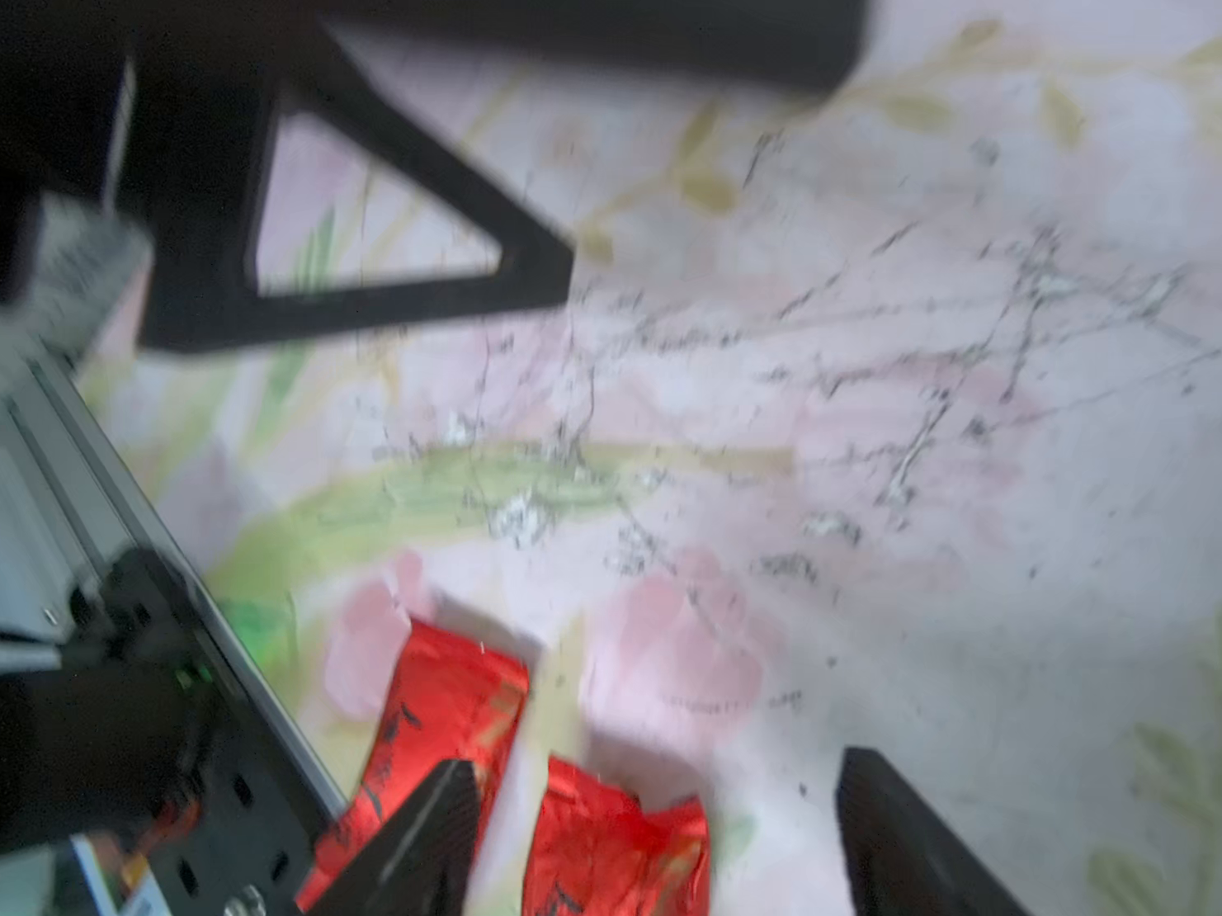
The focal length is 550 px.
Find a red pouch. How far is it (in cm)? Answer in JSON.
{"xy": [618, 864], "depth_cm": 15.5}
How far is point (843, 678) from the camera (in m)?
0.17
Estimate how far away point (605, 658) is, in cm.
19.5
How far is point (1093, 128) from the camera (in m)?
0.18
